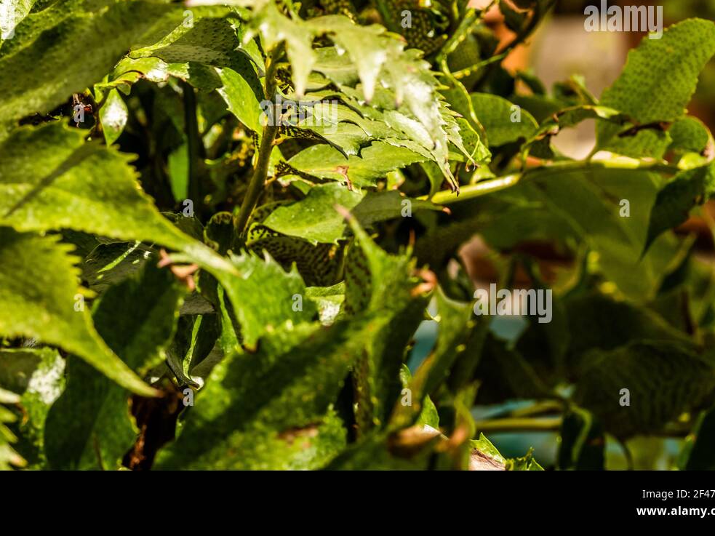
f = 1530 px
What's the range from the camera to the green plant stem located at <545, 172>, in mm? 510
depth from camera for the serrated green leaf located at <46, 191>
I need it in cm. 36.5
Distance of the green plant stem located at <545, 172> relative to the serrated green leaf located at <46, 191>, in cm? 20.3
